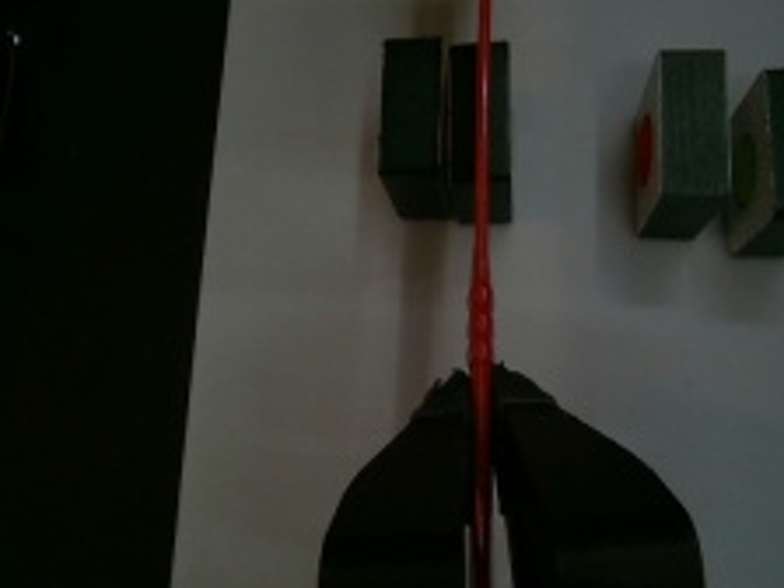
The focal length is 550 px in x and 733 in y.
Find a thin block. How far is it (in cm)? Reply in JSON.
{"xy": [411, 173], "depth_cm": 15.3}
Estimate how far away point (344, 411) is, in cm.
17.7
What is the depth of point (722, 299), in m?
0.169
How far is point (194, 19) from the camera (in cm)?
20.2
